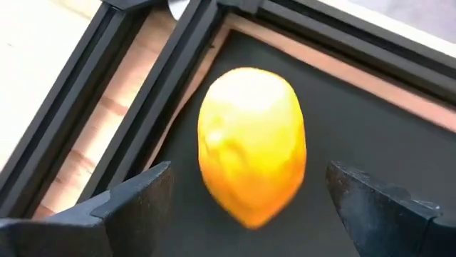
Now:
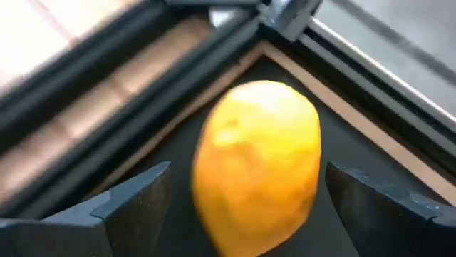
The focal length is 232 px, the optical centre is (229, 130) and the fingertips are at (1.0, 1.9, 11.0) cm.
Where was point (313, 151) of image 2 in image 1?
[292, 127]
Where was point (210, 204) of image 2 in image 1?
[220, 190]
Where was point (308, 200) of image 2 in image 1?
[299, 167]
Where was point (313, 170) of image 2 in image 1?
[298, 141]
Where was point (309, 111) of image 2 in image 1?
[285, 93]
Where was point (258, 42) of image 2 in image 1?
[223, 18]
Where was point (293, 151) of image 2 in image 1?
[275, 136]
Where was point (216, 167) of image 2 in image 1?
[215, 161]
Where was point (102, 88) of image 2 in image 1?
[95, 109]
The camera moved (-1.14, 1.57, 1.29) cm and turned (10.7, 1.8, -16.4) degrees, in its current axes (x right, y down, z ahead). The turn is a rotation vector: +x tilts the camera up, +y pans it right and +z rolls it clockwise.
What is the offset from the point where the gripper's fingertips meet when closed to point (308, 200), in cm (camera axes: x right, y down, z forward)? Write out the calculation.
Match in image 1: (299, 167)
Lens distortion: small
Corrected for the turn = (299, 167) rotated by (-10.7, -1.8, 16.4) degrees = (275, 231)
Disparity in x = 275 − 308 = -33 px
Pixels from centre = 275 − 229 = 46 px
Depth = (focal length × move right − pixels from centre × move ahead) ÷ disparity = (232 × (-1.14) − 46 × 1.29) ÷ (-33) = (-264.48 − 59.34) ÷ (-33) = -323.82 ÷ (-33) = 9.8 cm
Right of the camera = (x − centre x) × depth ÷ focal length = (308 − 229) × 9.8 ÷ 232 = 3.3 cm
Down from the camera = (y − centre y) × depth ÷ focal length = (200 − 130) × 9.8 ÷ 232 = 3.0 cm
Offset = (right, down, depth) − fingertips = (3.3, 3.0, 9.8) − (1.0, 1.9, 11.0) = (2.3, 1.1, -1.2) cm
Is that point where the fingertips would close? maybe
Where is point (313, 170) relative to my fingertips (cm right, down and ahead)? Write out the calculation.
Match in image 1: (298, 141)
Lens distortion: small
Corrected for the turn = (298, 141) rotated by (-10.7, -1.8, 16.4) degrees = (280, 203)
Disparity in x = 280 − 313 = -33 px
Pixels from centre = 280 − 229 = 51 px
Depth = (focal length × move right − pixels from centre × move ahead) ÷ disparity = (232 × (-1.14) − 51 × 1.29) ÷ (-33) = (-264.48 − 65.79) ÷ (-33) = -330.27 ÷ (-33) = 10.0 cm
Right of the camera = (x − centre x) × depth ÷ focal length = (313 − 229) × 10.0 ÷ 232 = 3.6 cm
Down from the camera = (y − centre y) × depth ÷ focal length = (170 − 130) × 10.0 ÷ 232 = 1.7 cm
Offset = (right, down, depth) − fingertips = (3.6, 1.7, 10.0) − (1.0, 1.9, 11.0) = (2.6, -0.2, -1.0) cm
Is that point where the fingertips would close? maybe
